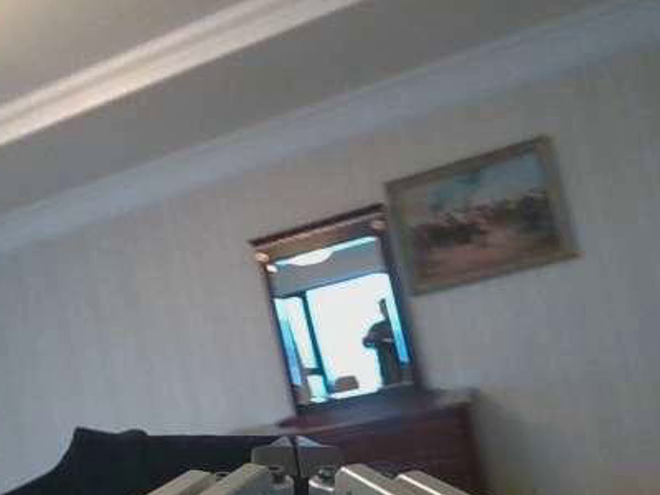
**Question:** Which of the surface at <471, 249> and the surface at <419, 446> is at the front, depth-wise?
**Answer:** Comparing the surface at <471, 249> and the surface at <419, 446>, the smaller distance from the camera belongs to the surface at <419, 446>.

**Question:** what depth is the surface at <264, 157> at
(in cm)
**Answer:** The camera is separated from the surface at <264, 157> by 366 cm.

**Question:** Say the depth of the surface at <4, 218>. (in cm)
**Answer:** The z-distance from the camera to the surface at <4, 218> is 397 cm.

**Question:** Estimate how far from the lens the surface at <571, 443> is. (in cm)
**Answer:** The surface at <571, 443> appears at a camera distance of 318 cm.

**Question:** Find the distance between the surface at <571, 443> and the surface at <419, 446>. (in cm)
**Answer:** The distance separating the surface at <571, 443> and the surface at <419, 446> is roughly 83 cm.

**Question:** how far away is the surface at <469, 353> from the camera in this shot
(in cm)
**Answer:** Relative to the camera, the surface at <469, 353> sits at a depth of 333 cm.

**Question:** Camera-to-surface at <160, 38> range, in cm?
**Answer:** The camera depth at the surface at <160, 38> is 270 cm.

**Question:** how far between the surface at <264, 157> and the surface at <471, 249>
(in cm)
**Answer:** Going straight from the surface at <264, 157> to the surface at <471, 249> covers 122 cm.

